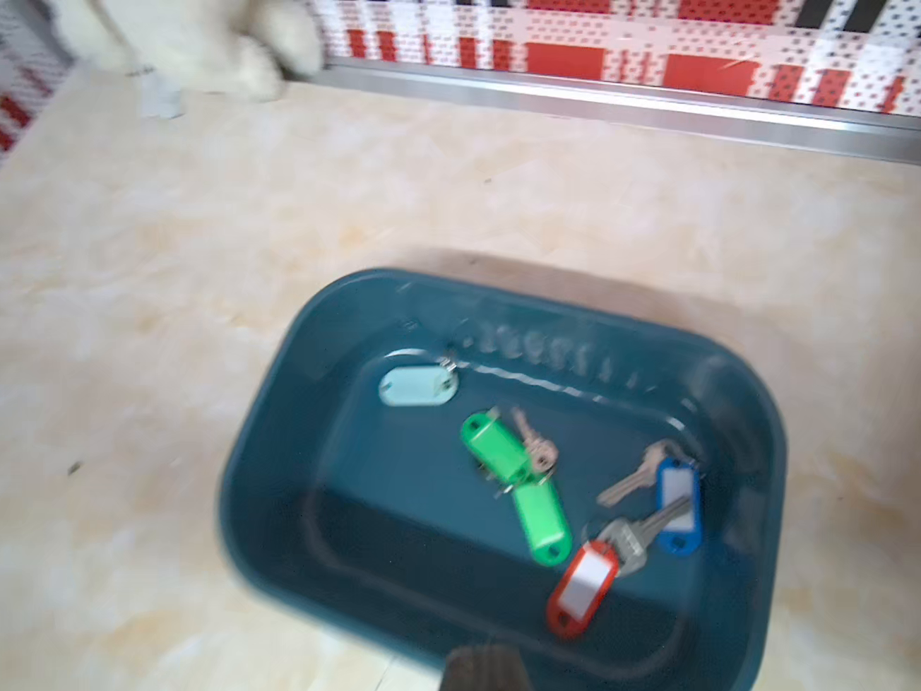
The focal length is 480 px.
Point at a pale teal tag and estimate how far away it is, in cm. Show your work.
Pixel: (417, 386)
Edges: (378, 386), (458, 386)
Apparent span = 458 - 378 = 80 px
Real span ~ 5.2 cm
Distance from the camera = focal length * real span / apparent span = 480 * 5.2 / 80 = 31.2 cm
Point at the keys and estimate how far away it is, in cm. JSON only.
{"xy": [624, 541], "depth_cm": 25.3}
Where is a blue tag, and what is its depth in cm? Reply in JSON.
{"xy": [681, 533], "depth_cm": 25.1}
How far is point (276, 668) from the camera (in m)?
0.265
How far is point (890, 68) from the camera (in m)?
0.335
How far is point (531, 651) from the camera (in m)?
0.246
